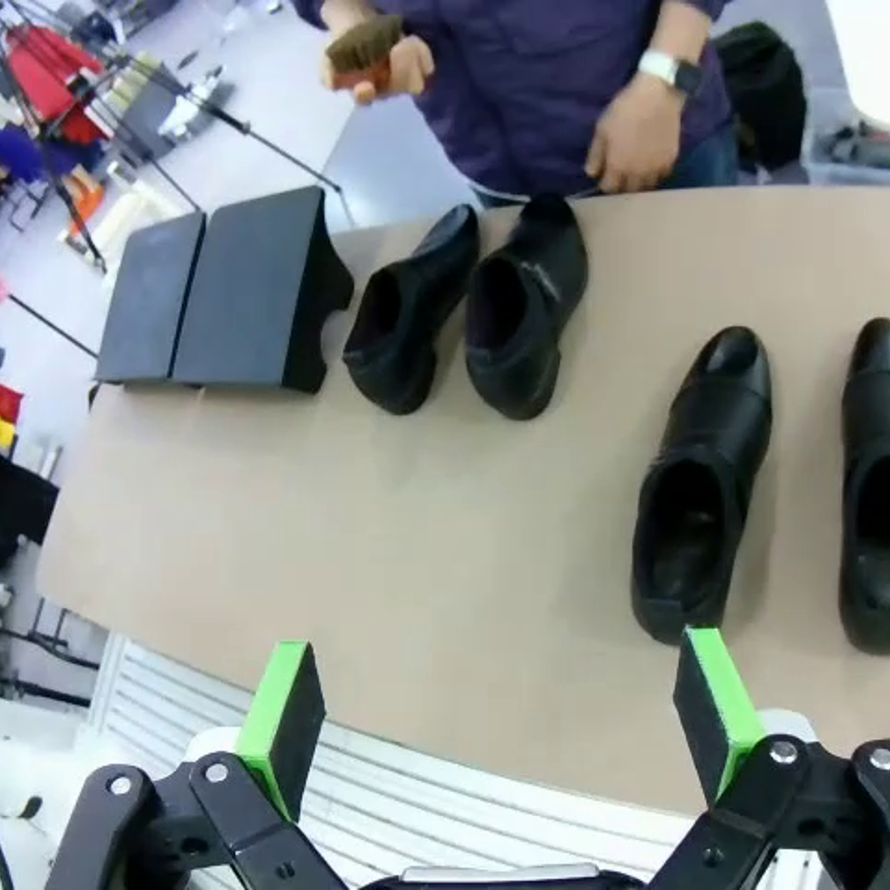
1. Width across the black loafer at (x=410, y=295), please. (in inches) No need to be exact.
4in
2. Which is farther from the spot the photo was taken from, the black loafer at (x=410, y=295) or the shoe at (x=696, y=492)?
The black loafer
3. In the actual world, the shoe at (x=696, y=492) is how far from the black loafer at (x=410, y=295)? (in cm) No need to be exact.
33cm
